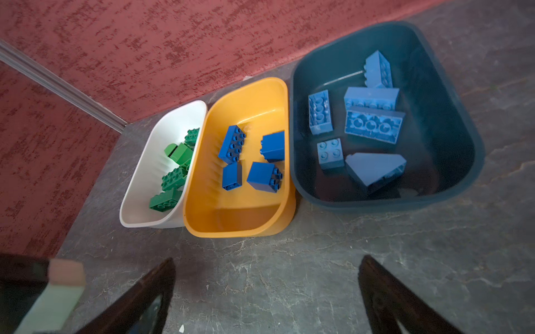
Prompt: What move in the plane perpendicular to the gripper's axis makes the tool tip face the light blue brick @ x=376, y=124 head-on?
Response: Move 14.4 cm to the right and 2.1 cm up to align with the light blue brick @ x=376, y=124.

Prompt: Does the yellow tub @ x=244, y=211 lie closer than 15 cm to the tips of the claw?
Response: No.

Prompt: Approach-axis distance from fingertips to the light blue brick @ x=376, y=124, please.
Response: 16.8 cm more.

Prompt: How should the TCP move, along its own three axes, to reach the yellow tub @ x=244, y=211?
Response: The hand-frame displacement from the fingertips to the yellow tub @ x=244, y=211 is 2.9 cm to the left, 11.2 cm down and 17.2 cm forward.

